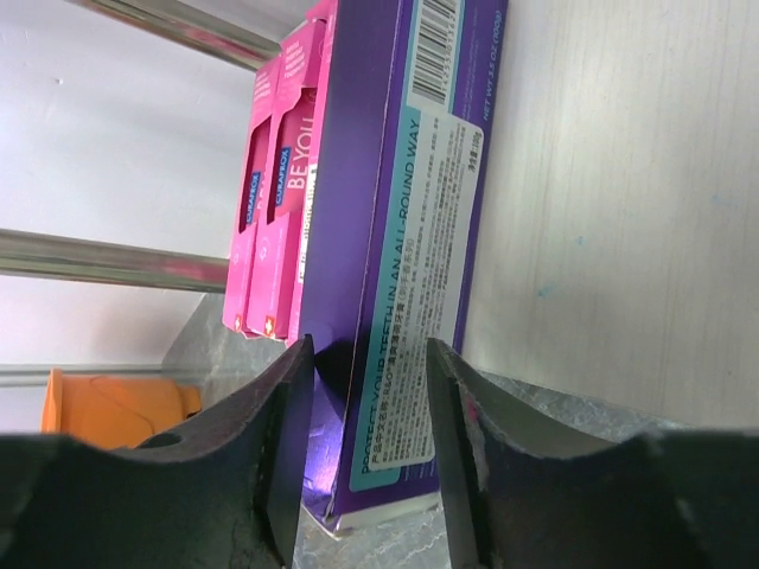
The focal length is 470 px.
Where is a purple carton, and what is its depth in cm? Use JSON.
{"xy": [415, 62], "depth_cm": 14.9}
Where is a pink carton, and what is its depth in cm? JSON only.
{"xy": [256, 177], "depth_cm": 27.3}
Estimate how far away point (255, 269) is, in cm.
25.2
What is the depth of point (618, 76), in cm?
13.3
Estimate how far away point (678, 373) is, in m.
0.11
